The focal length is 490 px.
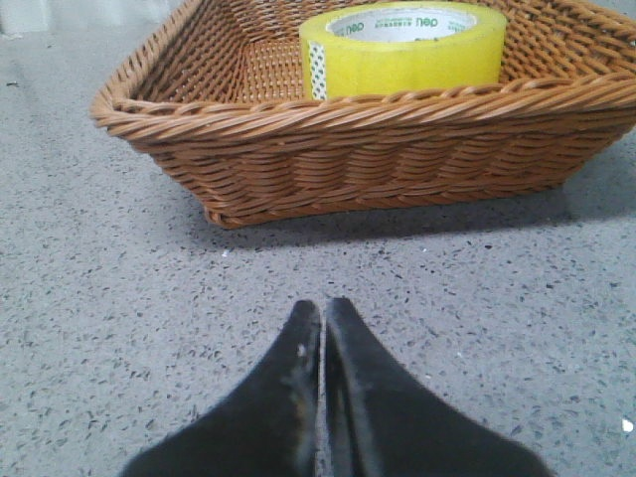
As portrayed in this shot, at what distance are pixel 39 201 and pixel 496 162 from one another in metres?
0.236

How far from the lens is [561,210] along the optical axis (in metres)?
0.229

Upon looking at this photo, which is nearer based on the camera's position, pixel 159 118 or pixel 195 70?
pixel 159 118

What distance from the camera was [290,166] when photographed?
0.198m

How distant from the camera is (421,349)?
0.556 feet

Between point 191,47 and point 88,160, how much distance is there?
95mm

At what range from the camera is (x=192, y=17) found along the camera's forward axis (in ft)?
1.111

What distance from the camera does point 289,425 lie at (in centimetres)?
6.1

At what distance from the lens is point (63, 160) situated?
309 mm

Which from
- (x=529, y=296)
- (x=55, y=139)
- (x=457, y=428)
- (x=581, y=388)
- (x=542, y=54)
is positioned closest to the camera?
(x=457, y=428)

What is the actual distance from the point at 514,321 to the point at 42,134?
1.069 feet

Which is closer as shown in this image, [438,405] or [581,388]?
[438,405]

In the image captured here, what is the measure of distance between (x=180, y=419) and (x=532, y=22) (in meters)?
0.293

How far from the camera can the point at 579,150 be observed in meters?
0.207

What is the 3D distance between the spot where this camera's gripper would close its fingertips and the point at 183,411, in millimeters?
65

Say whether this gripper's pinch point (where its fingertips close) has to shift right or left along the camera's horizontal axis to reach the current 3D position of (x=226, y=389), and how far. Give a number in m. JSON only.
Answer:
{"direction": "left", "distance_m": 0.030}

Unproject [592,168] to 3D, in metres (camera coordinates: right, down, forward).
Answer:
(0.143, -0.026, 0.257)

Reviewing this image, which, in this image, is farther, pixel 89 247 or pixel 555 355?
pixel 89 247

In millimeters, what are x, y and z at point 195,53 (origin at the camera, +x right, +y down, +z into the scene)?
(-78, -105, 312)

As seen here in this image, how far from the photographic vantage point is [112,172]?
0.952ft

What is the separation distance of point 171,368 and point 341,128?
103 millimetres

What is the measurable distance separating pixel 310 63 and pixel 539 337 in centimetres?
17.3

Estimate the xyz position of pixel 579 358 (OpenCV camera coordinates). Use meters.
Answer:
(0.086, 0.046, 0.162)

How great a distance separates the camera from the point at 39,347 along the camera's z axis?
182 millimetres

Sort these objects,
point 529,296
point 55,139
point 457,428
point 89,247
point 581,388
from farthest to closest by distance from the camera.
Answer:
point 55,139
point 89,247
point 529,296
point 581,388
point 457,428

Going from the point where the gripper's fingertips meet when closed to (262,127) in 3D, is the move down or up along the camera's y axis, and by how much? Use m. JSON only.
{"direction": "up", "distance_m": 0.065}

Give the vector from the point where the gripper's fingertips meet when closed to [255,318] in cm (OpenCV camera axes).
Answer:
(-2.4, 0.5, 7.0)
